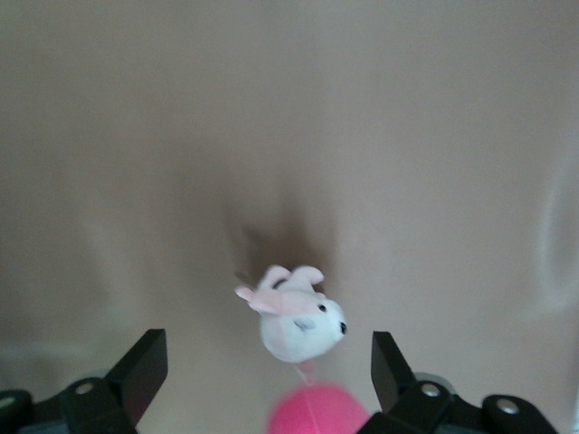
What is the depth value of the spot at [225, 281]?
about 57.1 centimetres
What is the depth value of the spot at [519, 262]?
about 52.3 centimetres
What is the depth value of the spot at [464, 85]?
about 44.0 centimetres
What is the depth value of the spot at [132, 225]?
about 54.8 centimetres
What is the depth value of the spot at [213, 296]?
about 58.3 centimetres
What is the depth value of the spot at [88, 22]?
about 44.5 centimetres
